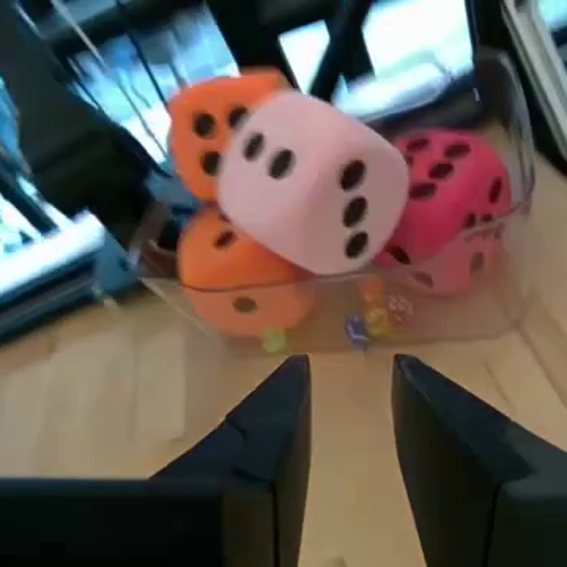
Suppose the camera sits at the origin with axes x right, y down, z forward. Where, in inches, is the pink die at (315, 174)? (0.3, -2.2, 10.0)
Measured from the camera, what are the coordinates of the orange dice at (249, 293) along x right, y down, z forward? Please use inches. (-1.3, 0.1, 13.6)
